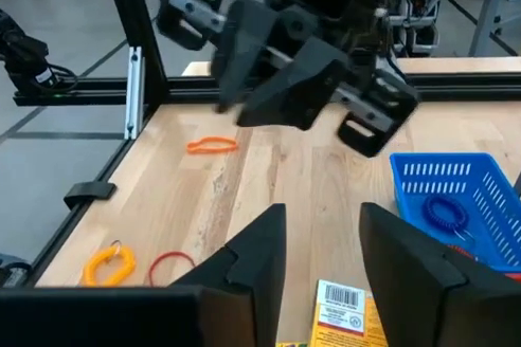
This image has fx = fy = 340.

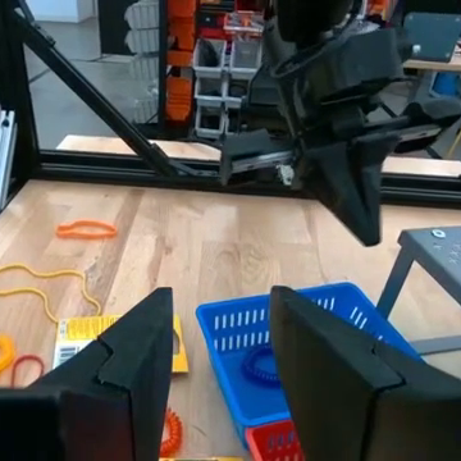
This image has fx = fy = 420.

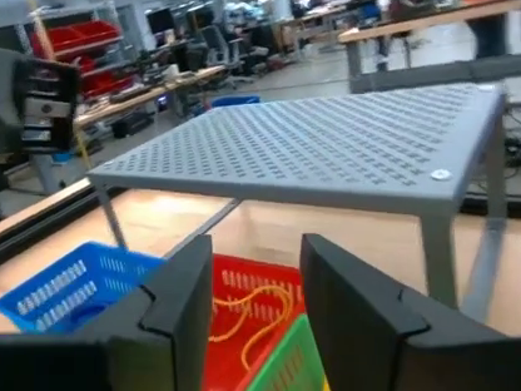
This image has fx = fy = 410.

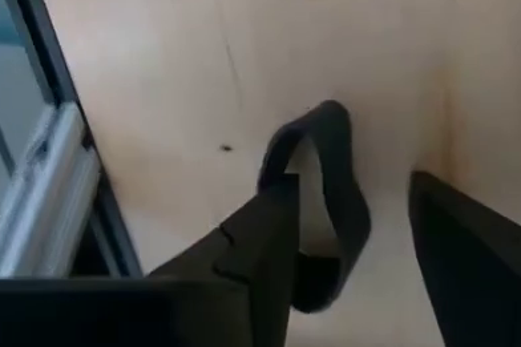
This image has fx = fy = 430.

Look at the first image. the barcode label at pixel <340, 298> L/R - right
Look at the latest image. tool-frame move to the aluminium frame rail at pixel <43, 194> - left 0.10 m / down 0.02 m / forward 0.03 m
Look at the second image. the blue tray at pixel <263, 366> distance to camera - 0.36 m
